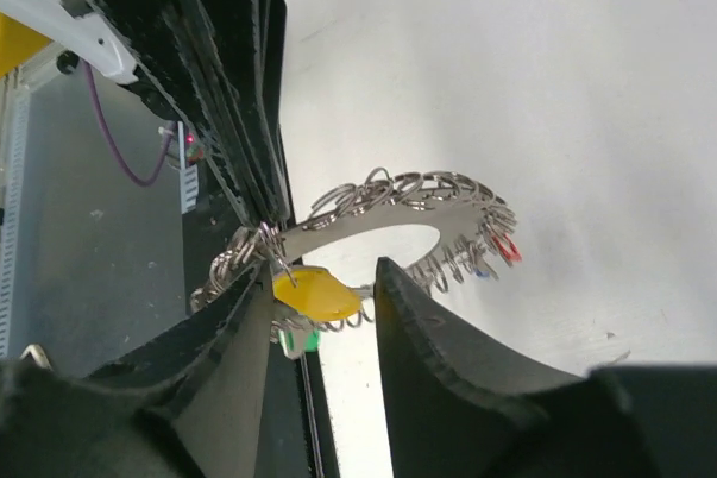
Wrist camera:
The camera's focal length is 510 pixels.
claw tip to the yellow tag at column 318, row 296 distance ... 5.1cm
